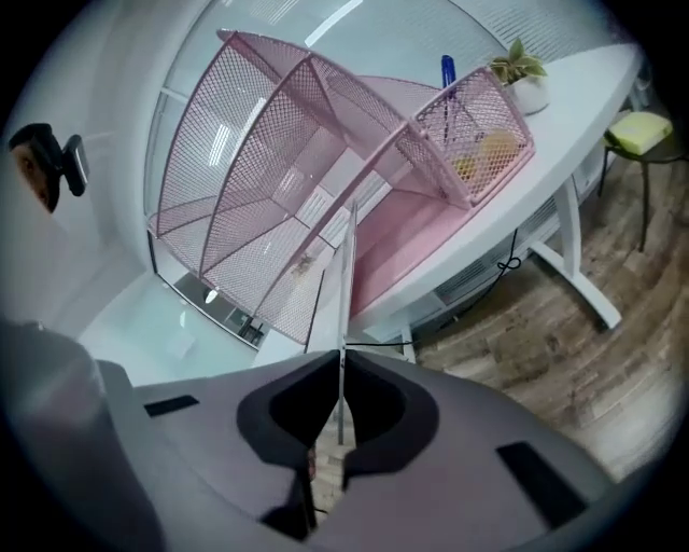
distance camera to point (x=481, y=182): 9.1 centimetres
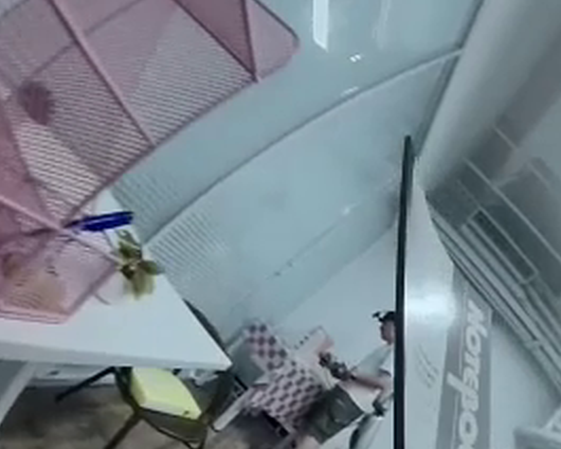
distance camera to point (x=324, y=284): 322.4 centimetres
